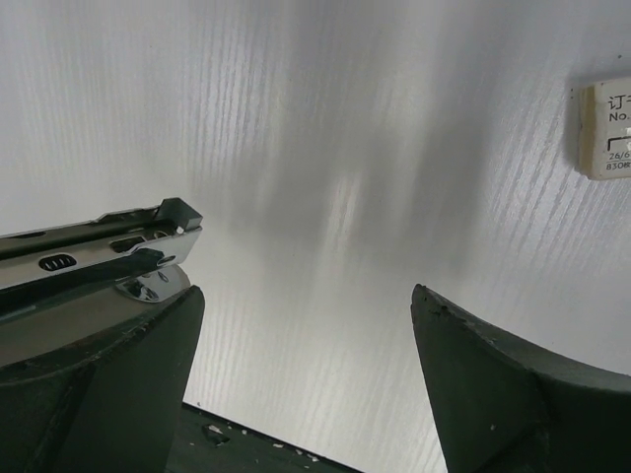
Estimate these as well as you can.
Query: Under 20 centimetres from the camera, the small whitish staple box at (603, 128)? True or false?
Result: True
Query: Under 22 centimetres from the camera, the spot at (423, 69)? True or false?
Result: True
Query: Under 5.6 centimetres from the camera, the spot at (121, 303)? True or false?
Result: False
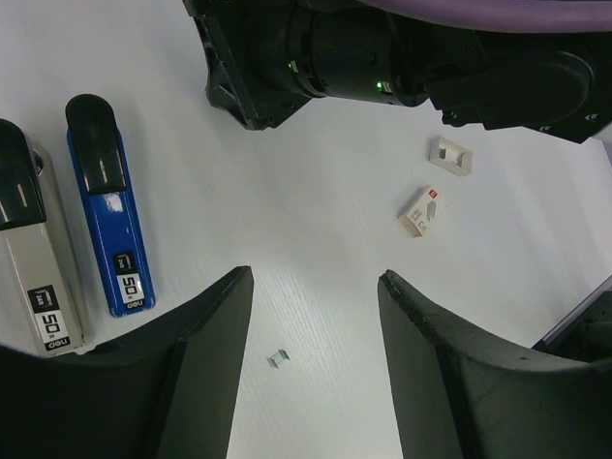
Query: Under 6 centimetres from the camera, the spot at (231, 282)? True or false?
Result: False
Query: Under 18 centimetres from the camera, the blue stapler at (107, 205)? True or false?
Result: False
Query: Under 18 centimetres from the camera, the spot at (121, 233)? True or false?
Result: False
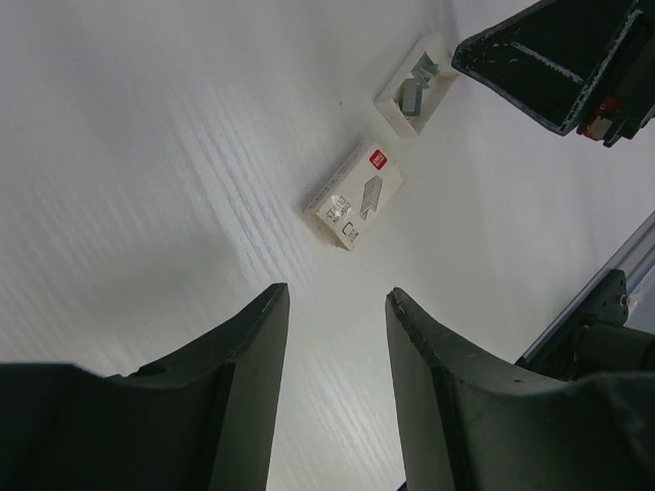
Query: Under 10 centimetres from the camera, the small staple box at (355, 193)? True or false?
Result: False
Query: Under 39 centimetres from the camera, the spot at (370, 281)? True or false?
Result: True
Query: Under 50 centimetres from the camera, the white tray at (437, 53)? True or false?
Result: True
